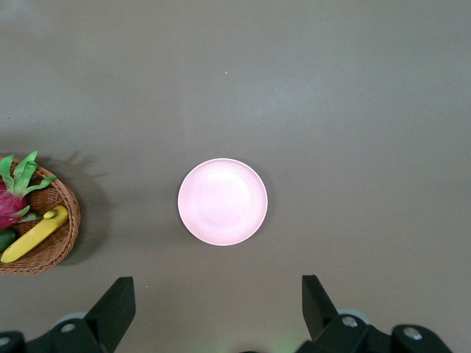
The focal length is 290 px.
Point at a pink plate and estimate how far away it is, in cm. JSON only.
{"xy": [221, 201], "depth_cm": 64.4}
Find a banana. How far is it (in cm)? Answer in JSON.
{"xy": [33, 234], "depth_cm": 59.2}
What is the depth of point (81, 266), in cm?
66.7
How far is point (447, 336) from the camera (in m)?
0.713
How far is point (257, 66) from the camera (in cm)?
61.8
